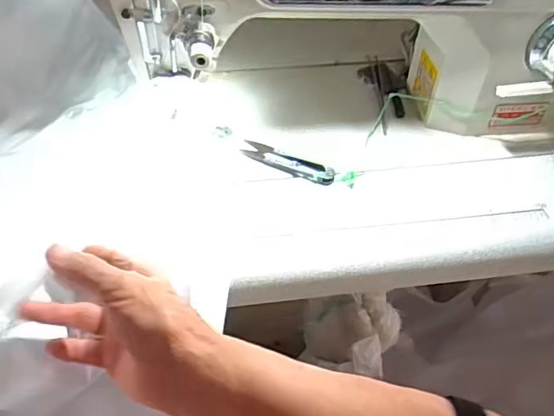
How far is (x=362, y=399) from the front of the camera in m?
0.289

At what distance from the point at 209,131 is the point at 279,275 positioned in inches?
6.79

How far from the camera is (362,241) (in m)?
0.440

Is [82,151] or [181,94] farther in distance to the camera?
[181,94]

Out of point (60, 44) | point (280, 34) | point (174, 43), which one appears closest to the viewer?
point (174, 43)

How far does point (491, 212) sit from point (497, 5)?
0.552ft

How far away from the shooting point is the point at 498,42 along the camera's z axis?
44.3 centimetres

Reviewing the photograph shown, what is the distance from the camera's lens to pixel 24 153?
44.3cm

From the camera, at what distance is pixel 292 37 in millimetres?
642

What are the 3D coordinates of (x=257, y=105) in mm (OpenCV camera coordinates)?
(-20, -107, 554)

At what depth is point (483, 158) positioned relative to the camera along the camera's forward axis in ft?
1.638

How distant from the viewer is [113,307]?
297mm

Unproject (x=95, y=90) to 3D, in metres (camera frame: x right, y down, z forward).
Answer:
(-0.189, -0.123, 0.548)

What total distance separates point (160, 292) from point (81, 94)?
31.9 centimetres

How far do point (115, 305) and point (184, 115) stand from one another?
273 millimetres

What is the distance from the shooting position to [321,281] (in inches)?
16.75

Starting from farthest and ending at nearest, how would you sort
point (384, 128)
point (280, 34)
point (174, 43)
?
1. point (280, 34)
2. point (384, 128)
3. point (174, 43)

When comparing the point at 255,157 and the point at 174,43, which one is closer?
the point at 174,43

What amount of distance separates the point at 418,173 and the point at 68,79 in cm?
36.9

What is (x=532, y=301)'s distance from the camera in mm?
841

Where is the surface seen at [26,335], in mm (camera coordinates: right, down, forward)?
(-173, 88, 365)

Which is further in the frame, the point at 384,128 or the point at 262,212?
the point at 384,128

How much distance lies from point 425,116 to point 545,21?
13.3 cm
